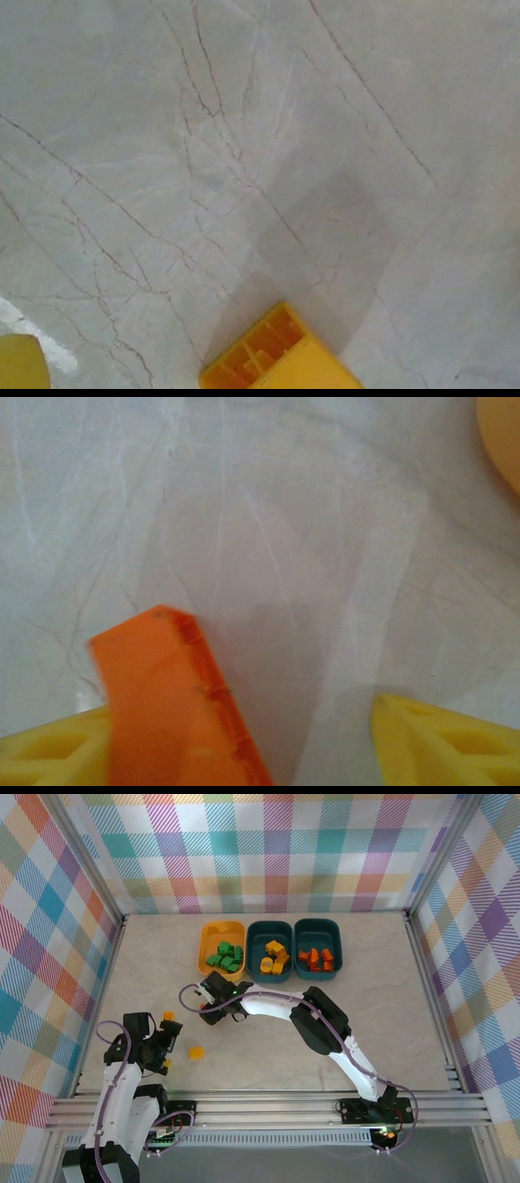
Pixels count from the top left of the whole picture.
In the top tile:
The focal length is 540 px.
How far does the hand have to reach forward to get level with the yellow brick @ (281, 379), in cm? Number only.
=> 3.1
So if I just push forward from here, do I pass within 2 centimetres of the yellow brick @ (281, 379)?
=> No.
